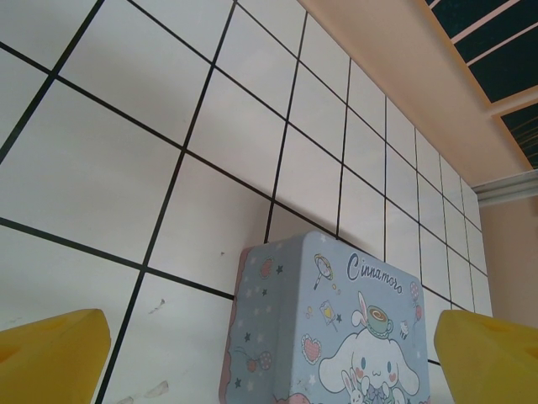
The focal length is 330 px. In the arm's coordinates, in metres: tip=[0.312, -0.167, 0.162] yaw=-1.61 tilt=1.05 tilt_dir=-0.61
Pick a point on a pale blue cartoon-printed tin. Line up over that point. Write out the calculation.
Pale blue cartoon-printed tin: pixel (328, 328)
Where the gripper would land: (98, 324)
Error right in the image ≈ 0.122 m
Error up in the image ≈ -0.001 m
Image right, in the arm's axes = (cos(yaw), sin(yaw)) = (cos(-1.61), sin(-1.61)) = (-0.039, -0.999)
Image up, in the arm's axes = (-sin(yaw), cos(yaw)) = (0.999, -0.039)
Move = error right × image right + error up × image up = 0.122 × (-0.039, -0.999) + (-0.001) × (0.999, -0.039) = (-0.006, -0.122) m
New position = tip + move = (0.312, -0.167) + (-0.006, -0.122) = (0.306, -0.289) m
Distance to move = √((-0.006)² + (-0.122)²) = 0.122 m
Lined up before the move (within 0.02 m)? 0.122 ≥ 0.02, so no
